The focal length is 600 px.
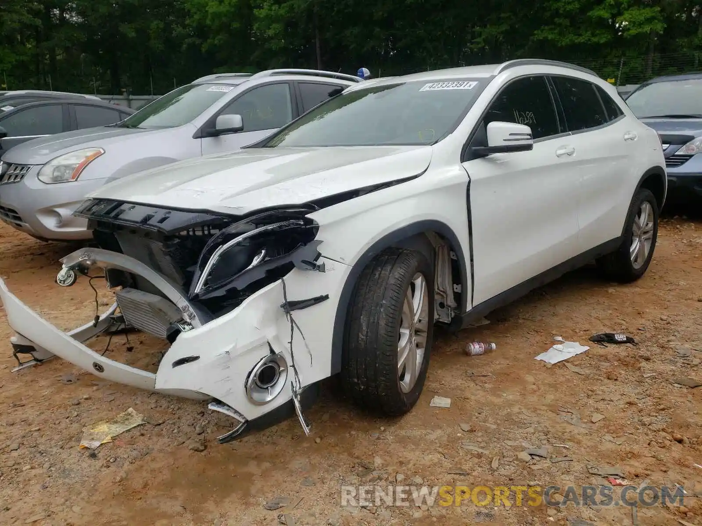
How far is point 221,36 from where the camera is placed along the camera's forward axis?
35.2 metres

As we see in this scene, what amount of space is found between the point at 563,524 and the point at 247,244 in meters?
1.57

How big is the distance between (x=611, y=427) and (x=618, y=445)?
0.17 meters

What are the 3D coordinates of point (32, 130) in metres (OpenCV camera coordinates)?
(-4.29, -1.79, 8.06)

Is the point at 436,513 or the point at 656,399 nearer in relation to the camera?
the point at 436,513

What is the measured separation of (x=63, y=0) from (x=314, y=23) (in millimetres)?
14562

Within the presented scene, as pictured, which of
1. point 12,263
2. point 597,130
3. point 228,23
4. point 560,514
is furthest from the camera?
point 228,23

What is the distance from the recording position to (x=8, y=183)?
17.6 ft

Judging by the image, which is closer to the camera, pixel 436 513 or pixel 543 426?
pixel 436 513

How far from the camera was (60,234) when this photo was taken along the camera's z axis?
5.13 m

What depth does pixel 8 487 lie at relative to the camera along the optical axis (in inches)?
97.7

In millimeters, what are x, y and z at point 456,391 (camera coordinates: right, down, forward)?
(565, 692, 3217)

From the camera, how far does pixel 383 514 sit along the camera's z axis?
227 cm

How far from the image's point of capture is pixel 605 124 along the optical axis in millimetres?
4590

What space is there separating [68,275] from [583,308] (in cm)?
354

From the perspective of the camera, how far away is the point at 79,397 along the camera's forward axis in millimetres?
3223

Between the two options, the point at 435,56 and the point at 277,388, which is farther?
the point at 435,56

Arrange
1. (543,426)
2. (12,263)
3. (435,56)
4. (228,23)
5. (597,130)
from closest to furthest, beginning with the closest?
(543,426) < (597,130) < (12,263) < (435,56) < (228,23)

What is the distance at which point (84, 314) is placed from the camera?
14.7 feet

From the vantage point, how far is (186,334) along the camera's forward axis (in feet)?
6.86

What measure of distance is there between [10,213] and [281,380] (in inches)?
168

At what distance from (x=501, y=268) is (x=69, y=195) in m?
3.67

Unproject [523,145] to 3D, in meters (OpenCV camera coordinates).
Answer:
(0.92, -0.63, 3.20)
